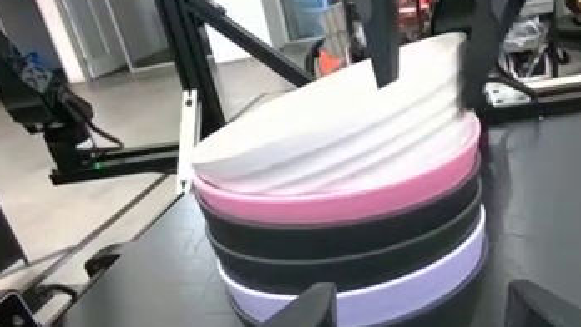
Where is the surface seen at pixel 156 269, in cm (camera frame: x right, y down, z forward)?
(-12.7, 10.3, 53.9)

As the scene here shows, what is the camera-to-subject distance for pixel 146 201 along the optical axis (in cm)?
327.7

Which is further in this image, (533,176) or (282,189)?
(533,176)

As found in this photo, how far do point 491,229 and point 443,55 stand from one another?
25.4cm

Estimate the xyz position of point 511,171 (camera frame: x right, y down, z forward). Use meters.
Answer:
(0.232, 0.007, 0.541)

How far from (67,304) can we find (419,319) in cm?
38.2

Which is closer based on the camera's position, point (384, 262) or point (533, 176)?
point (384, 262)

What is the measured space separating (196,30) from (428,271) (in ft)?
2.013

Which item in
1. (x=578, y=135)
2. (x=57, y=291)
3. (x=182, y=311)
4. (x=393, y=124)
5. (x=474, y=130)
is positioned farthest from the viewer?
(x=578, y=135)

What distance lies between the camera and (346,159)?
21.2 centimetres

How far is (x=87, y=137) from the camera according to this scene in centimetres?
88.9

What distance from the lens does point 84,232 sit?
303.7 cm

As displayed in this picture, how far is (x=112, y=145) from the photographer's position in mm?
934

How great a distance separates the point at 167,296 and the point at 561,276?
0.325 metres

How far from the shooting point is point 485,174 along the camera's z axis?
0.550 metres

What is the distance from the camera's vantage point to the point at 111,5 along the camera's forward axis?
5480 millimetres

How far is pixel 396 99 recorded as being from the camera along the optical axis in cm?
20.9

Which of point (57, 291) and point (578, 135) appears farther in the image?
point (578, 135)

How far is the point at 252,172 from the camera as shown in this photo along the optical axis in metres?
0.223

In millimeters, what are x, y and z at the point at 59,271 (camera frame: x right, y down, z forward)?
(-1051, 503, 2626)

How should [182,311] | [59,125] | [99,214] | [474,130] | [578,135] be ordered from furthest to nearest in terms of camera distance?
[99,214], [59,125], [578,135], [182,311], [474,130]

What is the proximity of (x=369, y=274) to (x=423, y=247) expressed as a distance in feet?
0.083

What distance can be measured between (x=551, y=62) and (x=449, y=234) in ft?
7.971
